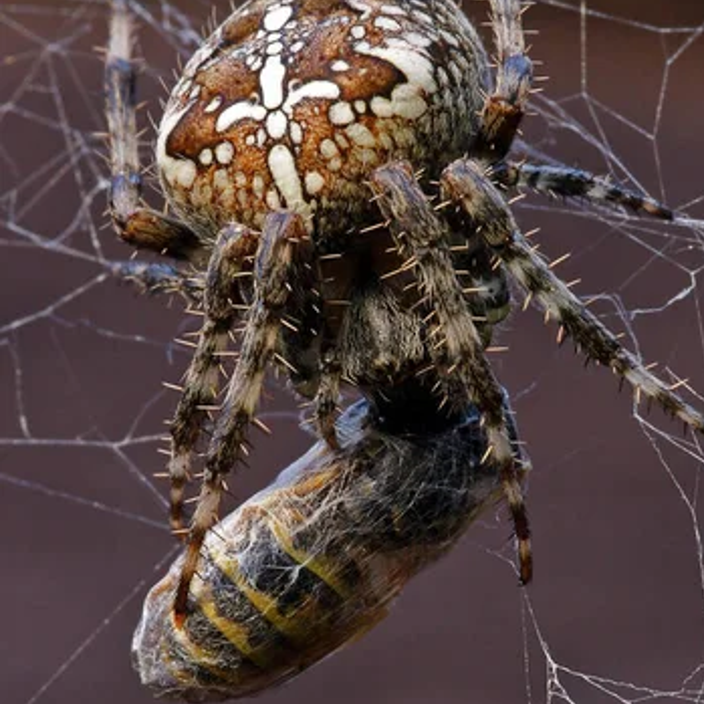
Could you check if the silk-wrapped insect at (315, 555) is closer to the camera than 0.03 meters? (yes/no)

no

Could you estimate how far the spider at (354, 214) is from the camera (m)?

0.057 meters

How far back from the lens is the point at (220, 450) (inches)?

2.2 inches

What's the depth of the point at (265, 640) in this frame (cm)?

5.6 centimeters

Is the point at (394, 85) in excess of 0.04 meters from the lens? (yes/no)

yes

